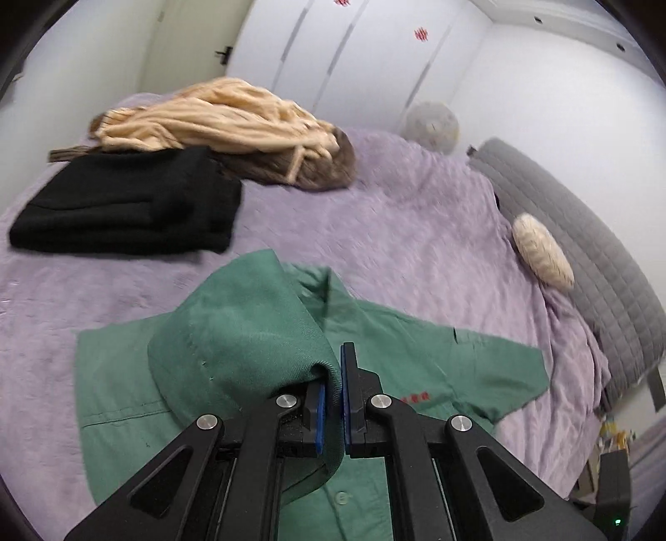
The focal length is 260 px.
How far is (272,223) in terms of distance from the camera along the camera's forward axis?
0.484 m

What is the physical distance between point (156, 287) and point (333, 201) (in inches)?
19.32

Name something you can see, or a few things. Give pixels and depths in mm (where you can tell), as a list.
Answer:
- small cream pillow (541, 258): 688 mm
- folded black garment (124, 207): 282 mm
- grey headboard (603, 258)

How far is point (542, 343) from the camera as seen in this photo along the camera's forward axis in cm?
58.8

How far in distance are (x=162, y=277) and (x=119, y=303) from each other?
0.076 m

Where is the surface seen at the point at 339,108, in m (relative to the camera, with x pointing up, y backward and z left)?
(1.424, -1.775, -0.043)

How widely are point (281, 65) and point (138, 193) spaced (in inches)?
74.16

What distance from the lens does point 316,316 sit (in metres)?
0.367

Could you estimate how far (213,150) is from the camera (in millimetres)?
491

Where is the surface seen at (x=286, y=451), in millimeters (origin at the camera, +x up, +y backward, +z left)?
(-48, -61, 14)

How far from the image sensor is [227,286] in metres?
0.147

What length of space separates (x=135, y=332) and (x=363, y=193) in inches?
28.30

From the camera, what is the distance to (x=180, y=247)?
1.074ft

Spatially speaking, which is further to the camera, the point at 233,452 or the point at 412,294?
the point at 412,294

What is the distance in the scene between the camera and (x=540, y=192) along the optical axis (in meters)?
0.953

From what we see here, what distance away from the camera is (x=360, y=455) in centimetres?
6.2

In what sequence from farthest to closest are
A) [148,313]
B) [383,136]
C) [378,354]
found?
[383,136]
[378,354]
[148,313]

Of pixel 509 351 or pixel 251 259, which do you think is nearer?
pixel 251 259
